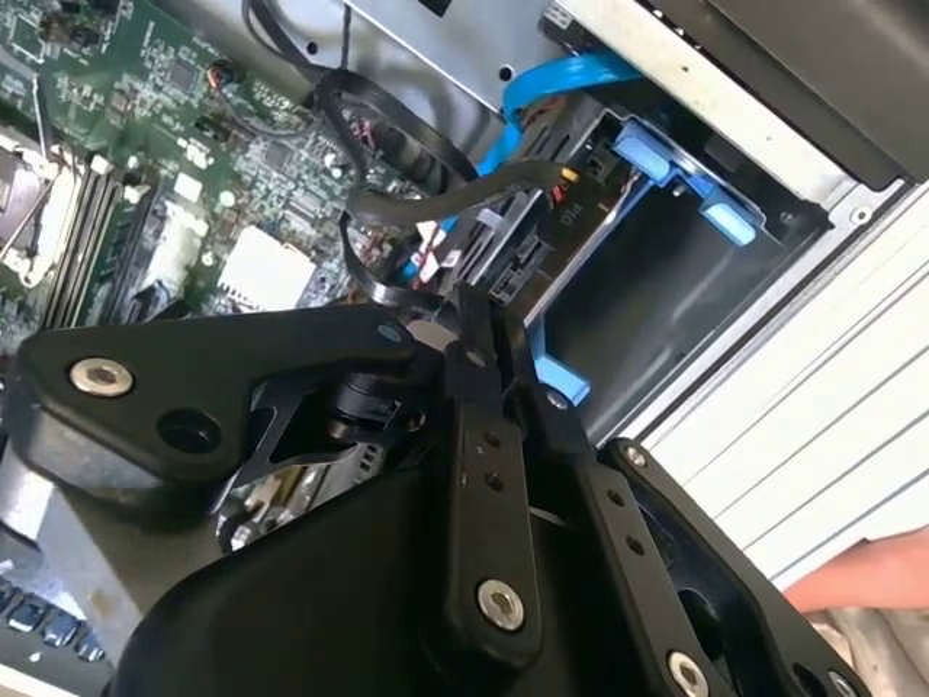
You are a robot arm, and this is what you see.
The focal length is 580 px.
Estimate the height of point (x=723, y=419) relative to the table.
0 mm
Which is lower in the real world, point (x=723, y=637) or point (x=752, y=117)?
point (x=752, y=117)
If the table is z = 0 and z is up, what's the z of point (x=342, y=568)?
265 mm
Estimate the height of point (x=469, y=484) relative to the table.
250 mm
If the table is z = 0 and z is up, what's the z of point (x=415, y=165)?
0 mm
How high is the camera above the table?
311 mm
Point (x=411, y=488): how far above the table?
247 mm
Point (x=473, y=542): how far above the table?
260 mm
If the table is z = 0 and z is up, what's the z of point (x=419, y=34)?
81 mm
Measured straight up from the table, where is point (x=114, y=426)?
262 mm
